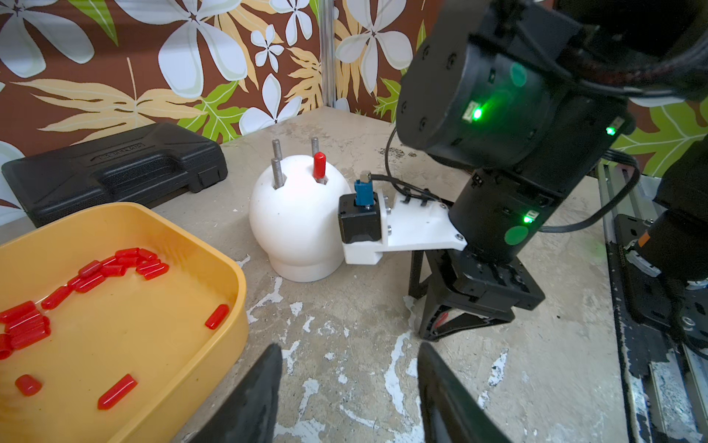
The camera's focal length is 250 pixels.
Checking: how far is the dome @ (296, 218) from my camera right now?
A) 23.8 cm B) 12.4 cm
A

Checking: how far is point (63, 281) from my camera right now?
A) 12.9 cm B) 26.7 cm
B

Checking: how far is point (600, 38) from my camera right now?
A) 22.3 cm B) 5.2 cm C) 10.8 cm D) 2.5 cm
C

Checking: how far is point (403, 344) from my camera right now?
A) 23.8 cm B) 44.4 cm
A

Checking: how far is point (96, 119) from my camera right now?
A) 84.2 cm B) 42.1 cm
B

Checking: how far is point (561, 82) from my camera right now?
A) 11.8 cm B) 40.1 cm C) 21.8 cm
A

